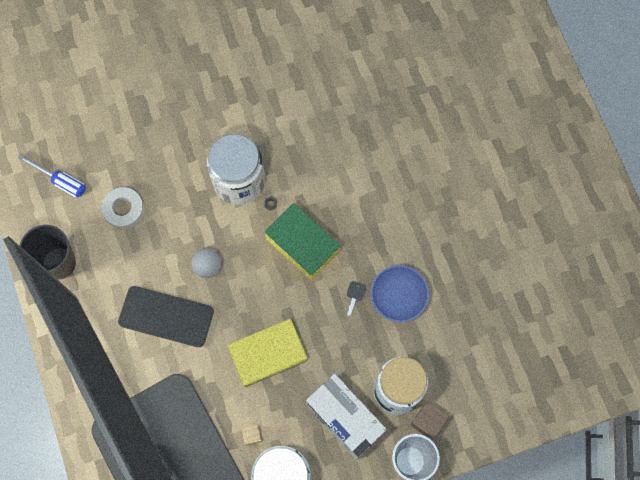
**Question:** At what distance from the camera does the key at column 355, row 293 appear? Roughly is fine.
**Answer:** 1.5 m

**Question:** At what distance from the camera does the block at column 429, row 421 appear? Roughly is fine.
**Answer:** 1.4 m

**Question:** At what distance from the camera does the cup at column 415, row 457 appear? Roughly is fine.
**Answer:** 1.5 m

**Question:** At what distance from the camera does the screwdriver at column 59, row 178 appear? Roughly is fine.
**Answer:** 1.6 m

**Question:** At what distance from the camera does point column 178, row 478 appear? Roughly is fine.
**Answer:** 1.4 m

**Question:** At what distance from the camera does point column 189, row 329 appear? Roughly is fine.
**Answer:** 1.5 m

